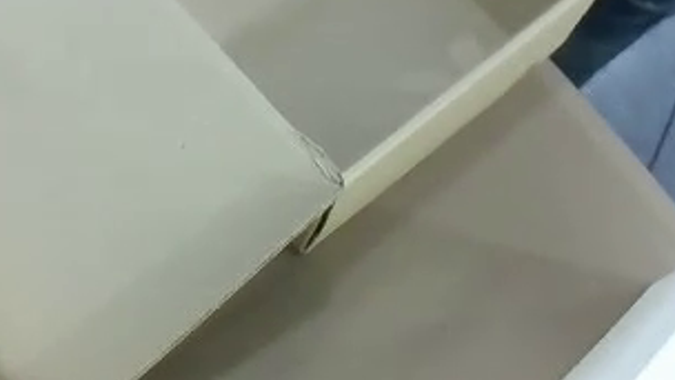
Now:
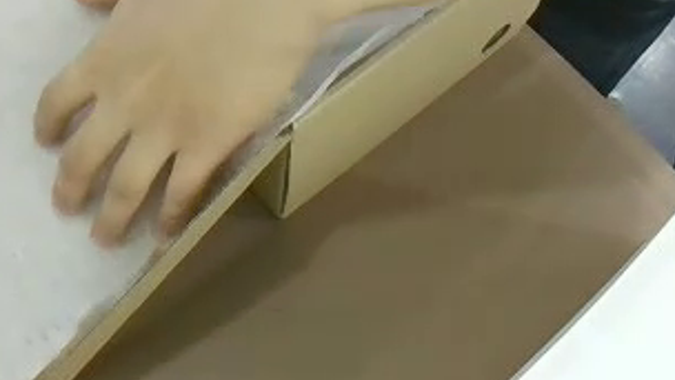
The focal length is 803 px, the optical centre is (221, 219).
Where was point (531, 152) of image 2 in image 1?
[546, 189]
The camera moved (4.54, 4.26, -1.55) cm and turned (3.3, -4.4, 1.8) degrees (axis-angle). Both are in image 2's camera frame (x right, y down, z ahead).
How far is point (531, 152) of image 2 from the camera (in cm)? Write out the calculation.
Same point in image 1: (546, 189)
Lens distortion: too large to triangulate
Depth by eye ≈ 47.1 cm
